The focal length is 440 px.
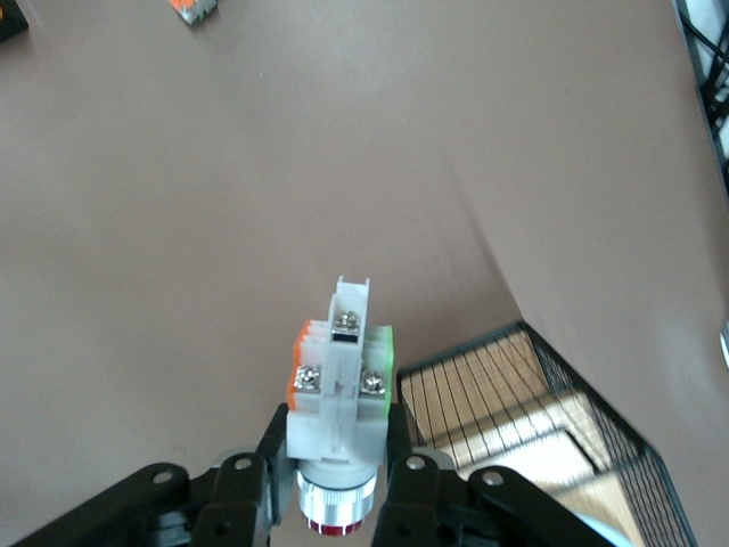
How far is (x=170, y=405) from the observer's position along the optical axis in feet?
1.751

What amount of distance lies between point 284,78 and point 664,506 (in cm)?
48.1

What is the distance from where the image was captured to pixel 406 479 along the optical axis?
0.111 meters

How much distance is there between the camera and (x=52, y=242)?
498 mm

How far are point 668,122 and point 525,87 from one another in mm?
151

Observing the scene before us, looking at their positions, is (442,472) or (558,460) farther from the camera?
(558,460)

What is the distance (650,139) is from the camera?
1.483 feet

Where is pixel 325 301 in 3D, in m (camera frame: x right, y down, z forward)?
(-0.049, 0.026, 0.500)

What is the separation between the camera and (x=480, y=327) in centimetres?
50.0

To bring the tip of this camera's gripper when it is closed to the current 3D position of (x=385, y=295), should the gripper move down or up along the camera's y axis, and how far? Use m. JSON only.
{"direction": "up", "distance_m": 0.043}

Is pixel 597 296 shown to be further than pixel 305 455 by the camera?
Yes

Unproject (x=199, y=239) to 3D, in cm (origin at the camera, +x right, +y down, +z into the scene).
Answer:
(-18.7, -4.3, 49.1)

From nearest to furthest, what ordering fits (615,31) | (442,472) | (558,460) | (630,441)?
1. (442,472)
2. (630,441)
3. (558,460)
4. (615,31)

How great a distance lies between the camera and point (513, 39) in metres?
0.437

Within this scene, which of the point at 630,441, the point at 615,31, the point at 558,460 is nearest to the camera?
the point at 630,441

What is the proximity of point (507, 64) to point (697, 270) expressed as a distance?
30.4 centimetres

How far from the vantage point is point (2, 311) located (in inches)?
20.37

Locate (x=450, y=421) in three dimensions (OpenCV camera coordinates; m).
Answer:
(0.073, 0.127, 0.391)

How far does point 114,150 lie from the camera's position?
1.557 feet

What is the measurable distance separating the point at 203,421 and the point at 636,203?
55.3cm

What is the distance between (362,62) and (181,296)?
0.324 metres

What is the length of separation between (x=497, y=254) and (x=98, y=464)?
0.554 m

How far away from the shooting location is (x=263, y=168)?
47.2cm

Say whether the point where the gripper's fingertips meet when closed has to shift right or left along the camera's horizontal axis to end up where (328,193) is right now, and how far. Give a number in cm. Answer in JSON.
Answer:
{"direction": "left", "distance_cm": 3.2}

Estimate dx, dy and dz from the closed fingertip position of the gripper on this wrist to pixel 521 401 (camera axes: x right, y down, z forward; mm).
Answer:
(141, 43, 211)

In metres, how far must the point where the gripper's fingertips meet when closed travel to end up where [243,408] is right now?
0.403

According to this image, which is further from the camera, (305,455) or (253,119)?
(253,119)
